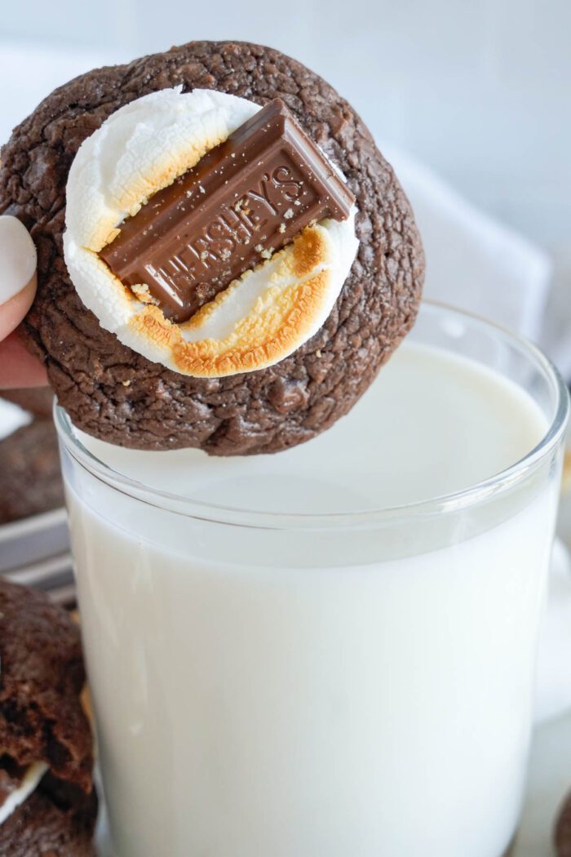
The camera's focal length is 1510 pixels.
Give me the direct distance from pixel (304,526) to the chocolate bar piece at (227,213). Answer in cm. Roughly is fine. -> 5
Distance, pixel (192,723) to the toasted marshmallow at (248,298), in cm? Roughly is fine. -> 7
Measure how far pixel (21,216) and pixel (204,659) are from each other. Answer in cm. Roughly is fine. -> 7
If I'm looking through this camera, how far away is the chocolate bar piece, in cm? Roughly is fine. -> 22
